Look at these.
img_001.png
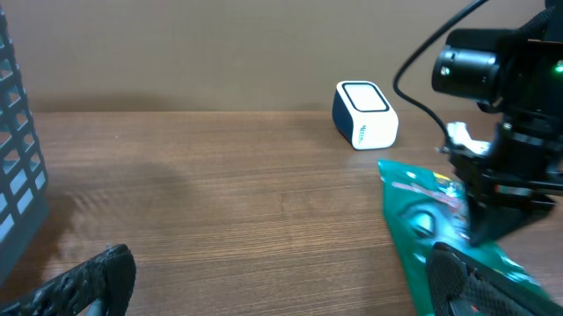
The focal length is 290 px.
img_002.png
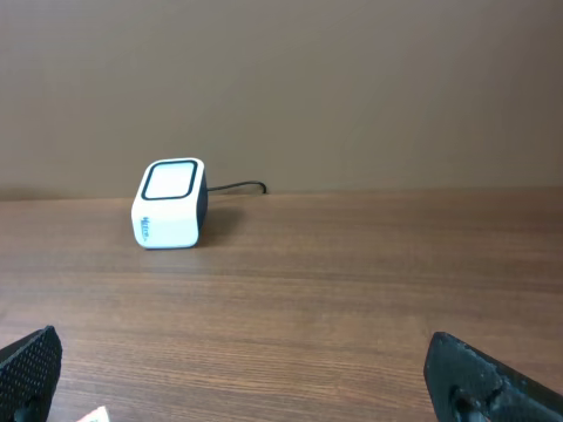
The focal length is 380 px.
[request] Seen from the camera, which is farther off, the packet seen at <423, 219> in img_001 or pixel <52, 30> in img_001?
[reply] pixel <52, 30> in img_001
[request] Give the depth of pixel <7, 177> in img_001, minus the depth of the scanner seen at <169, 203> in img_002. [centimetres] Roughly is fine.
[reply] -25cm
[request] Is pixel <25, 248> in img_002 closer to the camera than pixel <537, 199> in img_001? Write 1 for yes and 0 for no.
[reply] 0
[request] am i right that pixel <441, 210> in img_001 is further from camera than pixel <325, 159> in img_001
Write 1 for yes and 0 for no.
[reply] 0
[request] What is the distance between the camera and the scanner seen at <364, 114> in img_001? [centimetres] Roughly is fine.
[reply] 48cm
